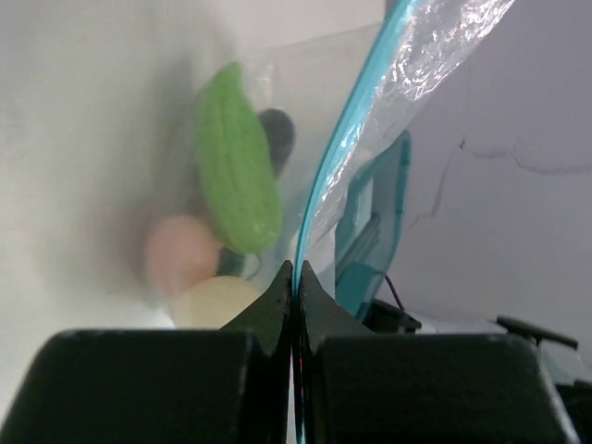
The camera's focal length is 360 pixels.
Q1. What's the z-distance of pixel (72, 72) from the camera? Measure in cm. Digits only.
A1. 18.8

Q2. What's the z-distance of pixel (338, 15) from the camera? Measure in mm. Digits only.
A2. 459

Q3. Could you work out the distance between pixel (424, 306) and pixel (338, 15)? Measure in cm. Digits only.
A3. 73.1

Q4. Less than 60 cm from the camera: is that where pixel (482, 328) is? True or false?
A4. false

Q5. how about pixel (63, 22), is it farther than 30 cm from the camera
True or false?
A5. false

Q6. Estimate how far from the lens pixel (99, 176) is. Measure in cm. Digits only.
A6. 21.4

